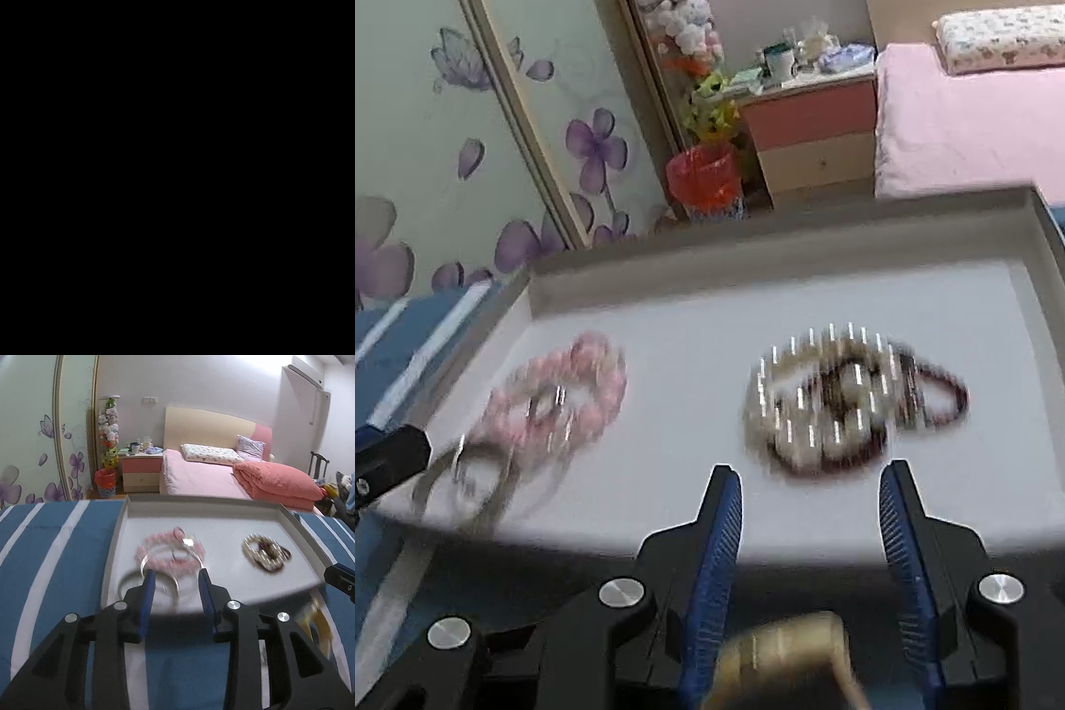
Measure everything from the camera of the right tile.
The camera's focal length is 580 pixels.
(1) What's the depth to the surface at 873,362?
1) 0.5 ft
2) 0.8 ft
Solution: 2
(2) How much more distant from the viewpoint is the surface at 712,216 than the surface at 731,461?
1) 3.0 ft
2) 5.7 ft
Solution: 2
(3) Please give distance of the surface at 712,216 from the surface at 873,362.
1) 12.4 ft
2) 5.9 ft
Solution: 2
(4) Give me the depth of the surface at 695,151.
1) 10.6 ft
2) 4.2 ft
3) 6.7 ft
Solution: 3
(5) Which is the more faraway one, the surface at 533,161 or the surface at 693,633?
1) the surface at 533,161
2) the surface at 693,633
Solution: 1
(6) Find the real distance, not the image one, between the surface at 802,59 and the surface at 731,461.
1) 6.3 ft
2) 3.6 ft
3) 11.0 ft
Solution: 1
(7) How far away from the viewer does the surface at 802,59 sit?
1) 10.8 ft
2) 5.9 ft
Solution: 2
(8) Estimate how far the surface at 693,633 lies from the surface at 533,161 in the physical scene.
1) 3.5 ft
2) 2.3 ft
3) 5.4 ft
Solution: 3
